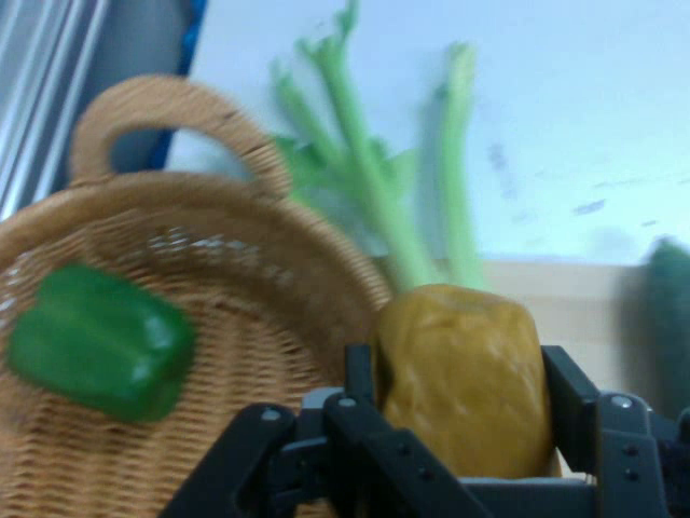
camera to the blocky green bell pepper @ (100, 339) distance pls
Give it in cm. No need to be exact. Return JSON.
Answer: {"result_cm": 29}
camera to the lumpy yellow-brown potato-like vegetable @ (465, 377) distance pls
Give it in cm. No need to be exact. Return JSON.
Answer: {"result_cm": 16}
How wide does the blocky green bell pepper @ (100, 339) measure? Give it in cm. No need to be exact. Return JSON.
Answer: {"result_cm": 8}
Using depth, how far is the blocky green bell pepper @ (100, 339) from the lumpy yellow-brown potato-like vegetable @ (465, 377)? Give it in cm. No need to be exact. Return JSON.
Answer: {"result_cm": 19}
